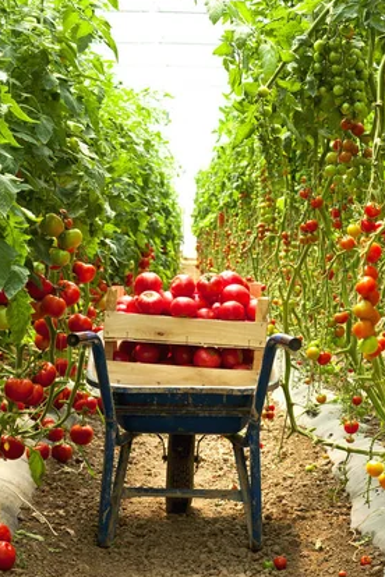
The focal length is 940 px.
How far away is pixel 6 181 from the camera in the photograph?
1803mm

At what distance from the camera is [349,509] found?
3.70 metres

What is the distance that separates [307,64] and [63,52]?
987mm

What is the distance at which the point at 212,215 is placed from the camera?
40.4 ft

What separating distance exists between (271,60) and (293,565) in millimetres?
1747

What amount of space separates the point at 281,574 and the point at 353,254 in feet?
4.28

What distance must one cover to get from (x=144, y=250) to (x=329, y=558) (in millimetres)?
3825

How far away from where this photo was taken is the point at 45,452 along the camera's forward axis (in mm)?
3173

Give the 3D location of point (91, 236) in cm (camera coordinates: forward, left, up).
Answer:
(338, 36, 19)

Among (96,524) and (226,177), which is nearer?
(96,524)

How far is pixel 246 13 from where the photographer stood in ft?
11.4

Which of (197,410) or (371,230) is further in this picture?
(197,410)

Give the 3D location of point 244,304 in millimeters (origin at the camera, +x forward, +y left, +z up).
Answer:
(3821, -213, -65)

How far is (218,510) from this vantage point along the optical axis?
397cm

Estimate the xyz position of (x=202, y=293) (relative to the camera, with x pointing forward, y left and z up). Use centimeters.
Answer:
(386, -4, -2)

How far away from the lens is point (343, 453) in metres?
4.26

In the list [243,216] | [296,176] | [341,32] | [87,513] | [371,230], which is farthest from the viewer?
[243,216]

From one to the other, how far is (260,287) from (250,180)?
266 cm

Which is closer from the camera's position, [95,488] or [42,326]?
[42,326]

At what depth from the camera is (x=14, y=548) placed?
2975mm

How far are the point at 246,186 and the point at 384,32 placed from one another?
15.4 feet

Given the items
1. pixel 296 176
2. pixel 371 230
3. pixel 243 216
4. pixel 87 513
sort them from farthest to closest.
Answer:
pixel 243 216 → pixel 296 176 → pixel 87 513 → pixel 371 230

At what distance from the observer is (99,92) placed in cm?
382
